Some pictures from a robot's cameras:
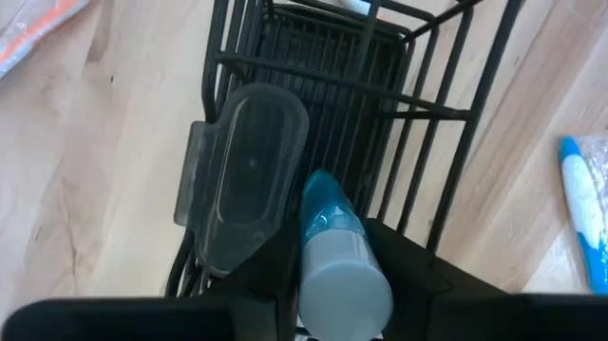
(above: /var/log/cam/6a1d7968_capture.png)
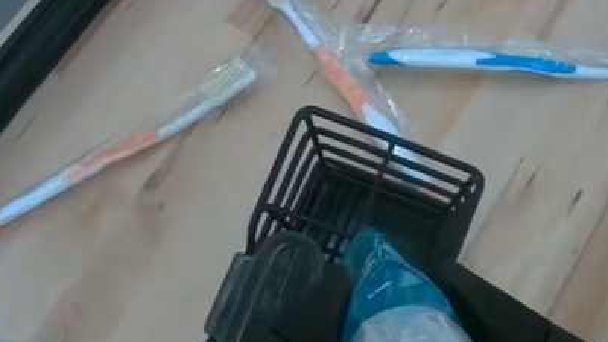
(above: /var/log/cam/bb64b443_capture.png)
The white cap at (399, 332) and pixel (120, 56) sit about 295 millimeters from each other.
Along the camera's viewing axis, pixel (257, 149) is 291 millimeters out.
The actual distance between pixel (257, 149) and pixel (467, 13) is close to 152 millimeters.
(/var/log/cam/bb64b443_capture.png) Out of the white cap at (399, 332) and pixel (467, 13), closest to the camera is the white cap at (399, 332).
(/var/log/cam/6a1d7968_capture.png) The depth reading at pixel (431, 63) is 174 millimeters.
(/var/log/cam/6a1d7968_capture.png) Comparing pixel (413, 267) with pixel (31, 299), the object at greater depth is pixel (31, 299).
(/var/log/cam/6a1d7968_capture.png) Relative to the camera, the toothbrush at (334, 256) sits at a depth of 71 millimeters.
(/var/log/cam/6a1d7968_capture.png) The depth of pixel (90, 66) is 172 millimeters.
